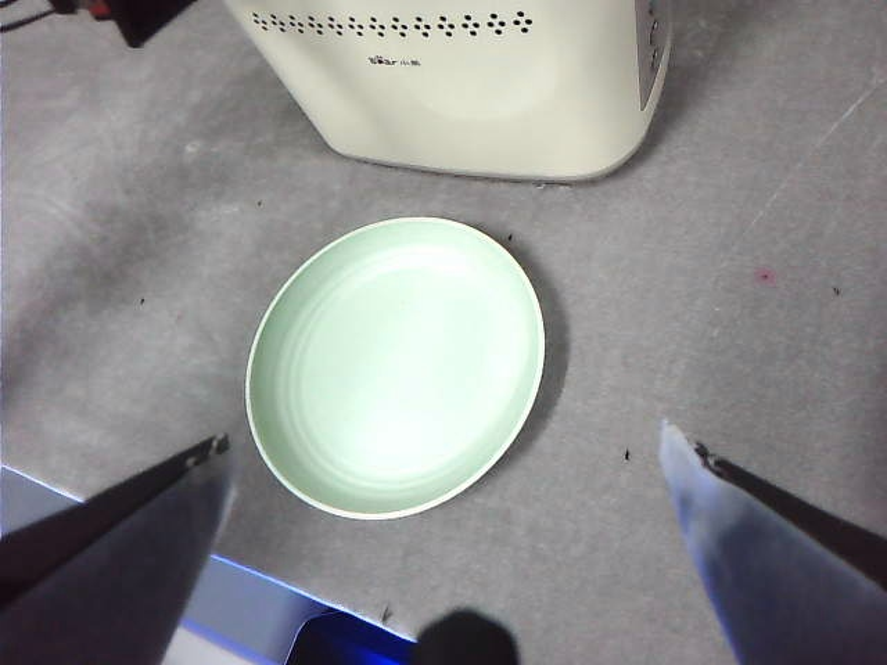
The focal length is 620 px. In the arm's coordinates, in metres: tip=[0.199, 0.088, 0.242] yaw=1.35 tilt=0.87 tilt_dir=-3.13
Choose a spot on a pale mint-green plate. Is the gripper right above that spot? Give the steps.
Pale mint-green plate: pixel (398, 363)
Going straight down, the gripper lands at: (566, 572)
Offset right in the picture ≈ -0.100 m
Offset up in the picture ≈ 0.128 m
Picture right, in the arm's axes = (cos(yaw), sin(yaw)) = (cos(1.35), sin(1.35)) = (0.219, 0.976)
Picture up, in the arm's axes = (-sin(yaw), cos(yaw)) = (-0.976, 0.219)
Move = offset right * picture right + offset up * picture up = -0.100 * (0.219, 0.976) + 0.128 * (-0.976, 0.219) = (-0.147, -0.070) m
Target = tip + move = (0.199, 0.088) + (-0.147, -0.070) = (0.052, 0.018) m
Distance to move = sqrt((-0.147)^2 + (-0.070)^2) = 0.163 m
Lined up (within 0.02 m)? 0.163 >= 0.02, so no
